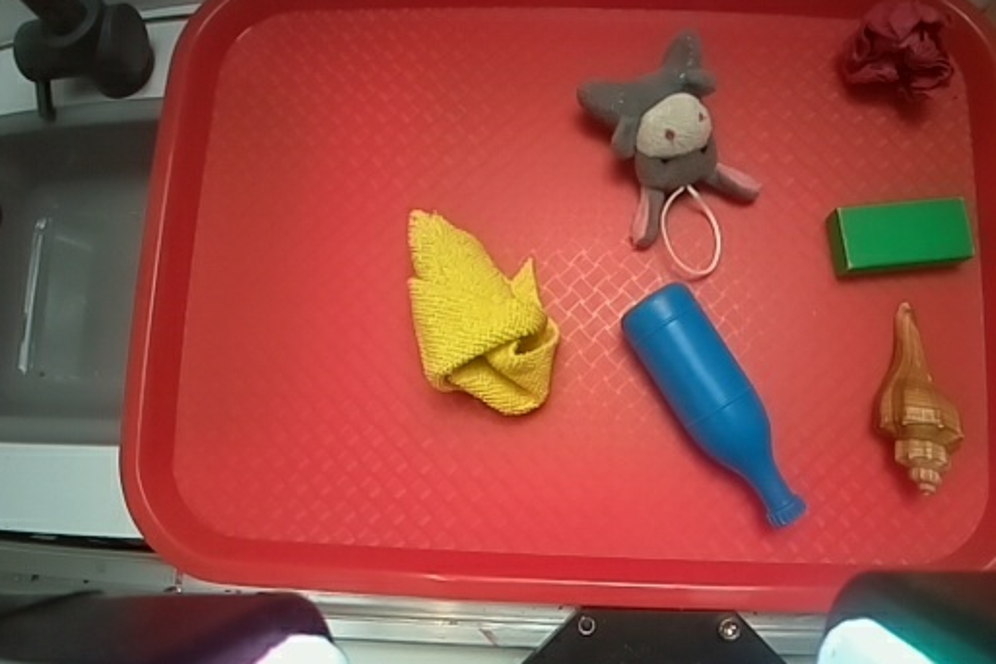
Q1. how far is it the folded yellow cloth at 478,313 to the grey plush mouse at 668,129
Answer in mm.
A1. In the real scene, the folded yellow cloth at 478,313 and the grey plush mouse at 668,129 are separated by 114 mm, point to point.

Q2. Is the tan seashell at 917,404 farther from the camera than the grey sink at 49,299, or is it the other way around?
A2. Comparing the tan seashell at 917,404 with the grey sink at 49,299, the object at greater depth is the grey sink.

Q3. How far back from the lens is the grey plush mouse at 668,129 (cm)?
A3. The grey plush mouse at 668,129 has a depth from the camera of 27.3 cm.

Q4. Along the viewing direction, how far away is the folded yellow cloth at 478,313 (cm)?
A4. From the lens, the folded yellow cloth at 478,313 is about 26.9 cm away.

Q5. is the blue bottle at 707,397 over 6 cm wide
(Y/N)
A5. N

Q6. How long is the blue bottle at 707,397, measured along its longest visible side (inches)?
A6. The physical length of the blue bottle at 707,397 comes to roughly 4.4 in.

